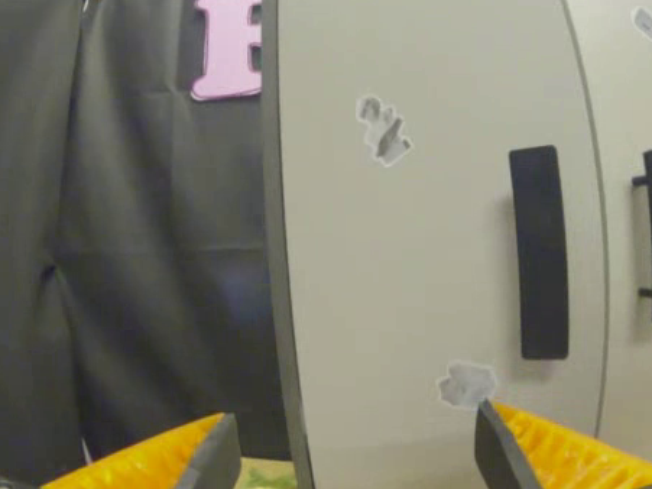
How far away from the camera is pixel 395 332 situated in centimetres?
40.2

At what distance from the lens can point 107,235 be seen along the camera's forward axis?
1120mm

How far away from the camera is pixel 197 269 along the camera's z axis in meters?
1.12

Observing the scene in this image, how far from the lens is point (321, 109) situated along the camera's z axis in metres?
0.42

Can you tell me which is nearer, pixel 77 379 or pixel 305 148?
pixel 305 148

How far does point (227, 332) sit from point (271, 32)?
0.85 m

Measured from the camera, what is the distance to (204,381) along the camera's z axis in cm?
110.3

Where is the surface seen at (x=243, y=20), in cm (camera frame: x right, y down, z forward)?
(-24.3, -70.0, 114.0)

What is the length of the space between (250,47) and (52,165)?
663 millimetres

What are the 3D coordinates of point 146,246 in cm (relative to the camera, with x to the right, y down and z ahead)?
(-45.8, 1.7, 112.3)

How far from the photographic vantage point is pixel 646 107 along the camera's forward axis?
0.34 metres

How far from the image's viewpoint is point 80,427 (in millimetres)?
1045

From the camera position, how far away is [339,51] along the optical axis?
0.41 meters

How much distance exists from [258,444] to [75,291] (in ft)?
2.12

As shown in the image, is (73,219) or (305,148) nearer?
(305,148)

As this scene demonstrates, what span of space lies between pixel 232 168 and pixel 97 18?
74.4 centimetres

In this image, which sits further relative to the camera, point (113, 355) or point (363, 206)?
point (113, 355)

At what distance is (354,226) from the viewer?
41.2 centimetres

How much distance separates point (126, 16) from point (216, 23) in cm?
31.3

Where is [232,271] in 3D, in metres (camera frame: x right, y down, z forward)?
(-0.229, 0.077, 1.113)

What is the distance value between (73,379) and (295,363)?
3.091 feet
